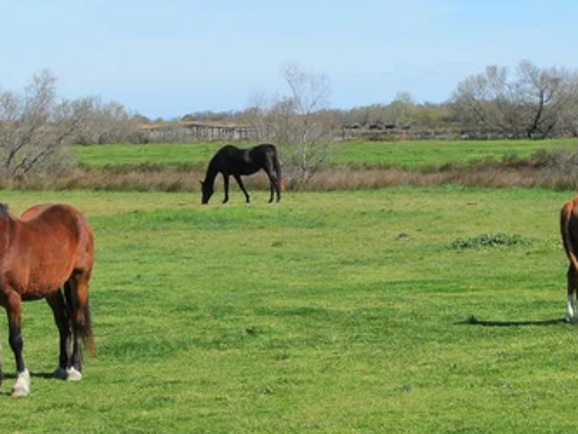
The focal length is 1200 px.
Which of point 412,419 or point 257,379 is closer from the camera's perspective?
point 412,419

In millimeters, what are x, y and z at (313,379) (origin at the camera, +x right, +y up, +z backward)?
(221, -1479, -10989)

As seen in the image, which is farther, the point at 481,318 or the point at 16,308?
the point at 481,318

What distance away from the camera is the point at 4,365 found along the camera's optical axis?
1226 centimetres

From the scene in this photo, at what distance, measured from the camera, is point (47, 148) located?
170 feet

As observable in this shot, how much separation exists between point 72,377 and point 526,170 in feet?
123

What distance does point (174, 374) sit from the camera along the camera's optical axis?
1155cm

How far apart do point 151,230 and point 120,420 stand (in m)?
18.2

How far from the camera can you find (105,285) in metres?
18.4

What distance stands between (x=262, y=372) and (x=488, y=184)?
3014 cm

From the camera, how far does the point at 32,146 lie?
2040 inches

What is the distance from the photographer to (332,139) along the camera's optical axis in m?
50.2

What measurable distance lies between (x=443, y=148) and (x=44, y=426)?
2640 inches

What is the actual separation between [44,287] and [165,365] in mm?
1698

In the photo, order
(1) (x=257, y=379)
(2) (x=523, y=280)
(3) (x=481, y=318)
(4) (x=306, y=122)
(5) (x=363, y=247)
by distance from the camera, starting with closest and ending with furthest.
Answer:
(1) (x=257, y=379) → (3) (x=481, y=318) → (2) (x=523, y=280) → (5) (x=363, y=247) → (4) (x=306, y=122)

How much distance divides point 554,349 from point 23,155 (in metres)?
43.4

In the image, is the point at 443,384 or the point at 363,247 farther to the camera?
the point at 363,247

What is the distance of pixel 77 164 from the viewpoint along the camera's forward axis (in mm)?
54313

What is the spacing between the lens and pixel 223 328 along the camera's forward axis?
14.1 metres

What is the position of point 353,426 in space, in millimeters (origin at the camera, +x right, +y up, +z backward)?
(486, -1587, -9161)

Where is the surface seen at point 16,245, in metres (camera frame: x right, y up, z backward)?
(-2.43, -0.26, -10.65)

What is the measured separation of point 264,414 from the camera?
31.7 ft

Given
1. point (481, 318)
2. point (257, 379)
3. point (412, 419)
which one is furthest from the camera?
point (481, 318)
